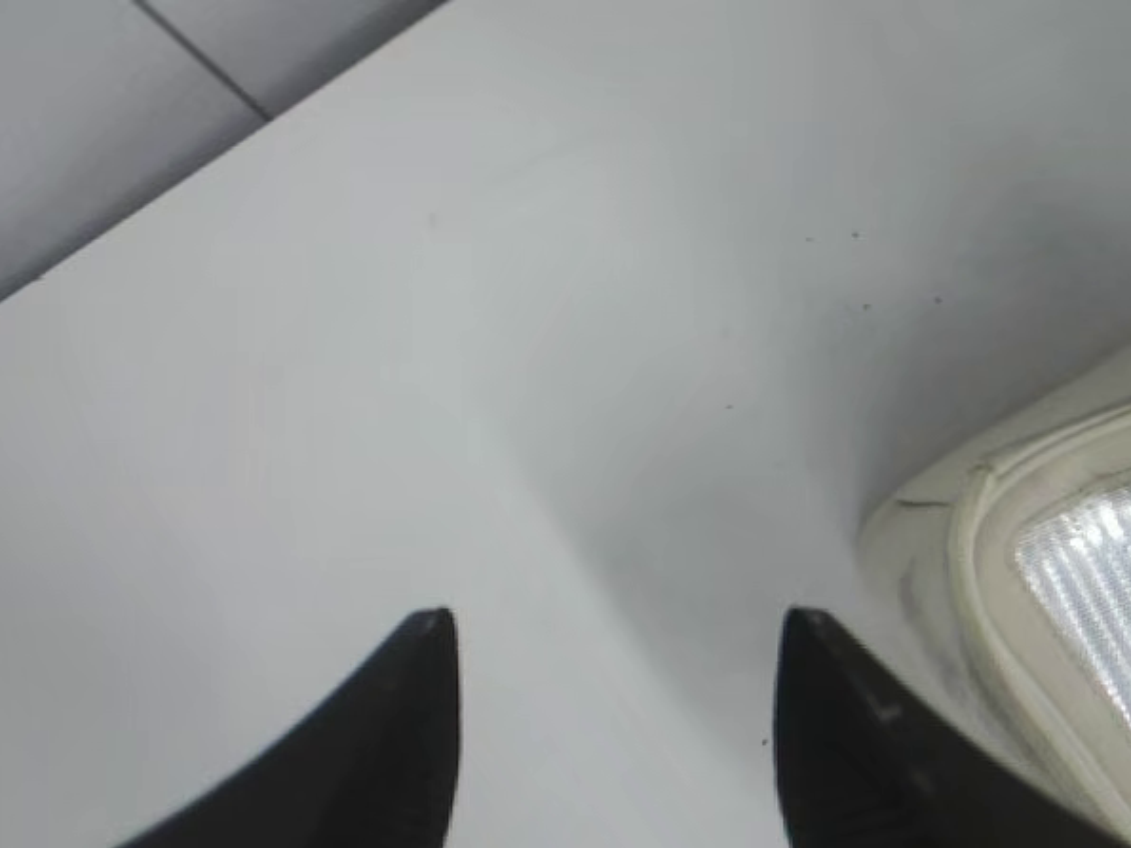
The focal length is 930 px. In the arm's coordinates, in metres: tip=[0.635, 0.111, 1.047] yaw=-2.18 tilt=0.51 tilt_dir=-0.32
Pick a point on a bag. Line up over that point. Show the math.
Bag: pixel (1052, 573)
Going straight down, the gripper lands at: (703, 577)
Gap right in the picture ≈ 0.094 m
Gap up in the picture ≈ 0.009 m
Picture right, in the arm's axes = (cos(yaw), sin(yaw)) = (cos(-2.18), sin(-2.18)) = (-0.572, -0.820)
Picture up, in the arm's axes = (-sin(yaw), cos(yaw)) = (0.820, -0.572)
Move = gap right * picture right + gap up * picture up = 0.094 * (-0.572, -0.820) + 0.009 * (0.820, -0.572) = (-0.046, -0.082) m
Target = tip + move = (0.635, 0.111) + (-0.046, -0.082) = (0.589, 0.029) m
Distance to move = sqrt((-0.046)^2 + (-0.082)^2) = 0.094 m
Already lined up (within 0.02 m)? 0.094 >= 0.02, so no
